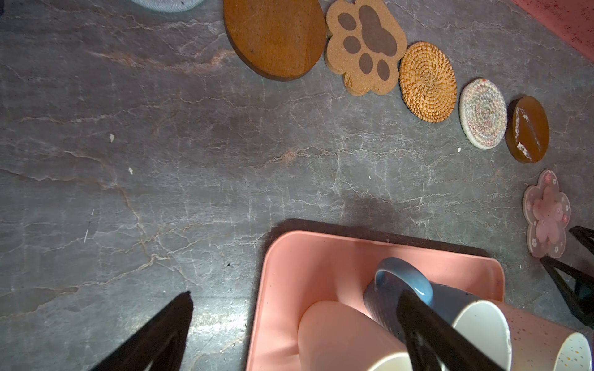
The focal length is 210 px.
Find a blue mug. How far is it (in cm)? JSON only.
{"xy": [444, 298], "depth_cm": 17.2}
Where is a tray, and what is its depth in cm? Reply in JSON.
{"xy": [316, 267], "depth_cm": 23.0}
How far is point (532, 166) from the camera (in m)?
0.383
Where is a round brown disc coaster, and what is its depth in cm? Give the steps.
Position in the image: (275, 30)
Opposite edges: (229, 40), (325, 40)
Size in the image = 325 − 229 = 96 px
Actual size ≈ 10.4 cm
Distance = focal length × actual size / size in the image = 210 × 10.4 / 96 = 22.8 cm
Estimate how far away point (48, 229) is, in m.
0.161
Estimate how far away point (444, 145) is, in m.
0.308
